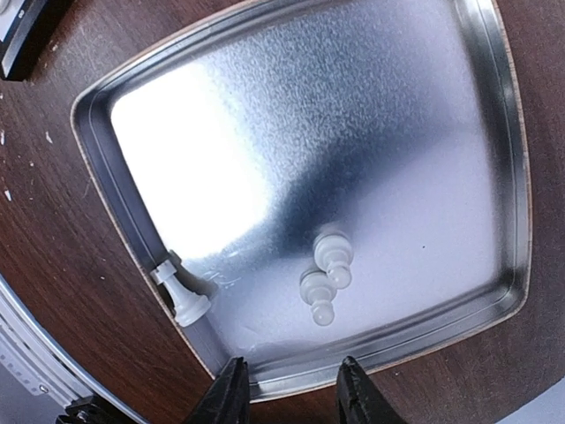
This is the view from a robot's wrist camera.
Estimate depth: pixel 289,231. around 12.0 centimeters
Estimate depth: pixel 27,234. around 12.7 centimeters
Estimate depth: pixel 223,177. around 11.3 centimeters
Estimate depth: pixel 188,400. around 16.6 centimeters
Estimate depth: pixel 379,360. around 13.3 centimeters
